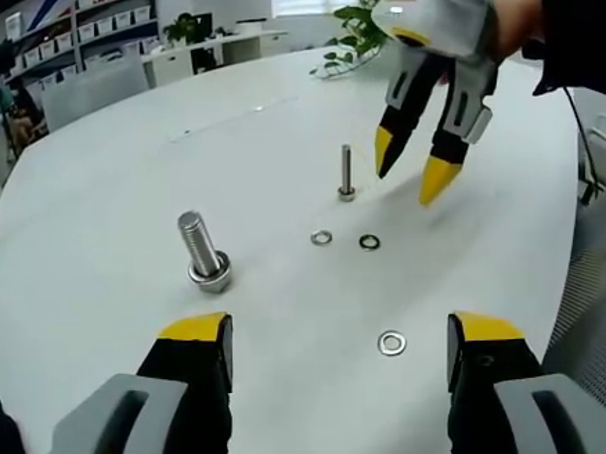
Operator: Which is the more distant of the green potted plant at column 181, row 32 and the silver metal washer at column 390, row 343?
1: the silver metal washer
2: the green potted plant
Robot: 2
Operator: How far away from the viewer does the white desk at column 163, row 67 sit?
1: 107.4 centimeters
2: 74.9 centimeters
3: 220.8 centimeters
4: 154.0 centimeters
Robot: 3
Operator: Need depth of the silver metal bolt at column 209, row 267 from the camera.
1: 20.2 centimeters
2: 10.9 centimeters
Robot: 1
